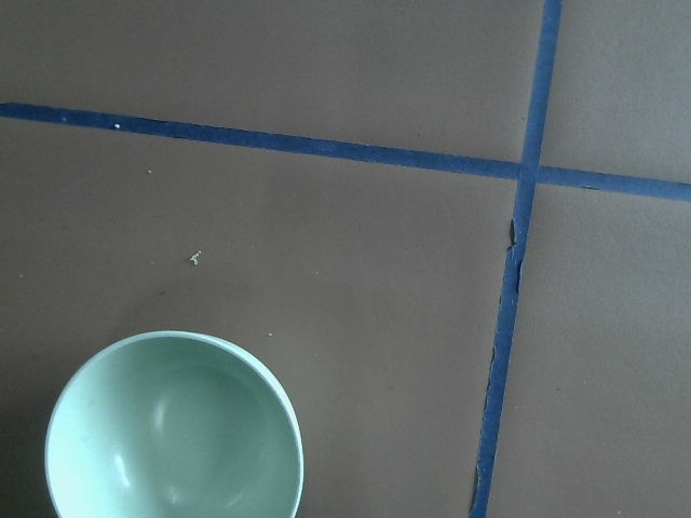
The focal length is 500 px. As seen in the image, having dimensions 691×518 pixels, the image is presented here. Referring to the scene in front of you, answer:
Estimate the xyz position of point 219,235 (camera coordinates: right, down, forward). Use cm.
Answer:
(-7.7, -1.3, 30.4)

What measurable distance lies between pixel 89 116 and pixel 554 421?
1.101ft

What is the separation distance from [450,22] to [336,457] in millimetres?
267

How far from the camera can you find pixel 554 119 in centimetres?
28.8

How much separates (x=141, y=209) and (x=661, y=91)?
31.3 centimetres

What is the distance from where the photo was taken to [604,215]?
11.33 inches

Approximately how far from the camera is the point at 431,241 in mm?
295

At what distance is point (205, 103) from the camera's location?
30.3 cm

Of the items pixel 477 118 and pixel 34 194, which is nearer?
pixel 477 118

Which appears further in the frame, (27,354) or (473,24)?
(27,354)

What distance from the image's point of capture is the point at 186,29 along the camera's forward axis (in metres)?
0.302

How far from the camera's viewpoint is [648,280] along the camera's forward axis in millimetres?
287

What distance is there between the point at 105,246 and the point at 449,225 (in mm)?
211

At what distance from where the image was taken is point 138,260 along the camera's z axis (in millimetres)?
308

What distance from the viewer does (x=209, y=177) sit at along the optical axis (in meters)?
0.303

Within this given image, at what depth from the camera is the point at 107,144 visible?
30.7cm

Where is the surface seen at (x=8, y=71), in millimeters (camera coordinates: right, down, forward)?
(-212, -116, 311)

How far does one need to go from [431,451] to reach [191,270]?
0.594 feet

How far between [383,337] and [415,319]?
0.070ft

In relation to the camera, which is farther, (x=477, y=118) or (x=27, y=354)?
(x=27, y=354)

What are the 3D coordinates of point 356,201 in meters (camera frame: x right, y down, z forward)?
(0.006, -0.034, 0.298)
